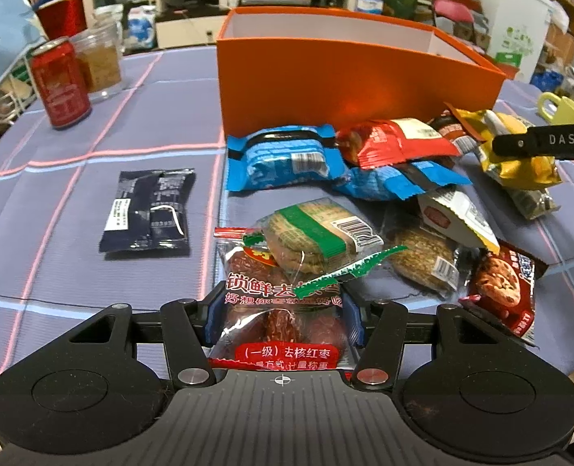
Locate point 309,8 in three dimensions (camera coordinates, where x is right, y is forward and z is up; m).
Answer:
(0.029, 0.309, 0.283)

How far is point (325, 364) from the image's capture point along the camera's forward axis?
116 millimetres

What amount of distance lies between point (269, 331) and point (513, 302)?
0.156 m

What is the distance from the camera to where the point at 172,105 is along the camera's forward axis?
0.330 m

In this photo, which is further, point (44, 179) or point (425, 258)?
point (44, 179)

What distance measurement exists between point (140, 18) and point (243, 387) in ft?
5.845

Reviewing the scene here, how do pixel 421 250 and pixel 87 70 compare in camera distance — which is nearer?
pixel 421 250

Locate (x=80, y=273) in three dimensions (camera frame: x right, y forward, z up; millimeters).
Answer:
(-149, 183, -32)

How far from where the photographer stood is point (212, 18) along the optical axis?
47.65 inches

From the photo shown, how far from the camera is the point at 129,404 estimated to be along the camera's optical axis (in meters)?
0.049

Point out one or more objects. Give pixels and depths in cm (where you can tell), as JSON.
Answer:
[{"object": "clear red-date packet", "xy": [280, 320]}, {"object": "table", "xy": [76, 270], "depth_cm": 18.3}]

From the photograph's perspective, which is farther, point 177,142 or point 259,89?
point 177,142

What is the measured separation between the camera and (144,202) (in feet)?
0.665

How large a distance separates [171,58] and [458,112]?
1.525 feet

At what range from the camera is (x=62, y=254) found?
19.1cm

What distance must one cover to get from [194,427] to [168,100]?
38.0 cm

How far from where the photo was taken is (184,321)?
8.7 cm

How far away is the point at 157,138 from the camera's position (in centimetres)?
28.5
